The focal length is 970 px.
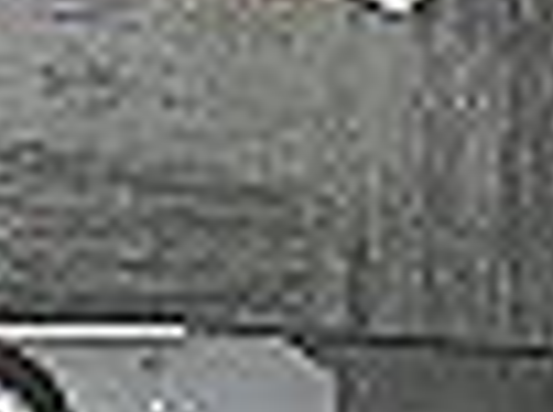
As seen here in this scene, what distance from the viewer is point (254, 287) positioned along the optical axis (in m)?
0.78

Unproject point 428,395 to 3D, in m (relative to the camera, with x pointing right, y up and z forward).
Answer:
(0.087, -0.108, 0.547)

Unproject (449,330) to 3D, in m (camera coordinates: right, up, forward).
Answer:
(0.151, -0.108, 0.826)

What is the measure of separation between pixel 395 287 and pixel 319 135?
0.472ft

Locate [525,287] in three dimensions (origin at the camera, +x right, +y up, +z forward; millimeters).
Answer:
(229, -74, 864)

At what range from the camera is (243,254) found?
78.2 cm

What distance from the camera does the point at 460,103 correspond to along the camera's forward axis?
0.88 m

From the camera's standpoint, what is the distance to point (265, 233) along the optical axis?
79.1cm

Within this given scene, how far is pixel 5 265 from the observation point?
2.360 ft

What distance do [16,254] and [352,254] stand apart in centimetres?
26.1

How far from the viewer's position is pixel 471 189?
0.87 meters

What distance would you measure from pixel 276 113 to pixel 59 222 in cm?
19.6

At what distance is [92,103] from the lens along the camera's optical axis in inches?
30.21

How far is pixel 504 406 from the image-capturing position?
22.09 inches

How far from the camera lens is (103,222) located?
750 mm

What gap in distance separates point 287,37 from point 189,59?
89mm
